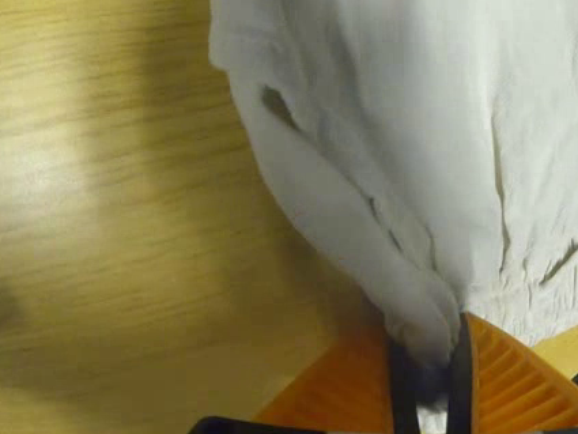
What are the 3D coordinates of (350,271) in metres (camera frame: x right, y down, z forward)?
(0.018, 0.019, 0.132)

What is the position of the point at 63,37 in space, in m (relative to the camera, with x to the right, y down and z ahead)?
(-0.064, -0.046, 0.095)

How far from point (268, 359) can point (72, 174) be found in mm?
84

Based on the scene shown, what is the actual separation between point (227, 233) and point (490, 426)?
8.6 cm

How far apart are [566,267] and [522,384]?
10.2 centimetres

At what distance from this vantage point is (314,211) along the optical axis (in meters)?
0.124

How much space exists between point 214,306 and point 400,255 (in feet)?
0.195

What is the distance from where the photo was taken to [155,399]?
12.5 cm

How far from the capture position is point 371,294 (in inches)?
5.22

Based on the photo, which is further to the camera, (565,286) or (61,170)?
(565,286)

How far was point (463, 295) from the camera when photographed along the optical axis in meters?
0.144

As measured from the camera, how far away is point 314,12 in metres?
0.110

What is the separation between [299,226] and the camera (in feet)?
0.423

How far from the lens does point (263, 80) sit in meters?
0.110

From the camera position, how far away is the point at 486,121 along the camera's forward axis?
133 millimetres

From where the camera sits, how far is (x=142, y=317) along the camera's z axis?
119 millimetres

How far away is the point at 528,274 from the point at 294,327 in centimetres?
9.8

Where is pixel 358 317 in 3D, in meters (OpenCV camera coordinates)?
(0.021, 0.039, 0.143)

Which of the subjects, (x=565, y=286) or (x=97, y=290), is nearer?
(x=97, y=290)

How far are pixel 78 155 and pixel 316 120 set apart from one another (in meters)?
0.067

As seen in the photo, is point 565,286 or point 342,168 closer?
point 342,168
